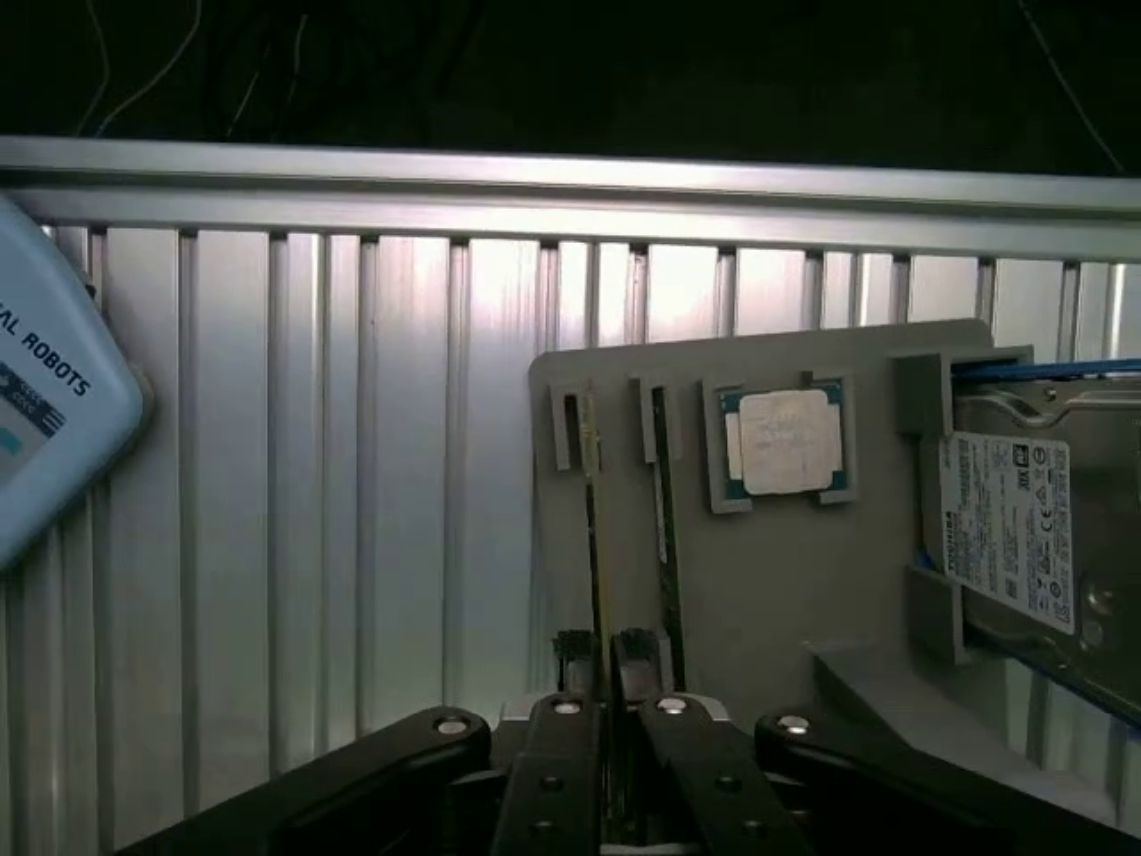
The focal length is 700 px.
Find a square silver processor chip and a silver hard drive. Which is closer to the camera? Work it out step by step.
Square silver processor chip: at (787, 441), depth: about 29.8 cm
Silver hard drive: at (1017, 528), depth: about 24.3 cm
Depths: 24.3 < 29.8
Closer to the camera: silver hard drive
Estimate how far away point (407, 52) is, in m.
1.103
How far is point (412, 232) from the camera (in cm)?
31.2
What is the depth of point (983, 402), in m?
0.259
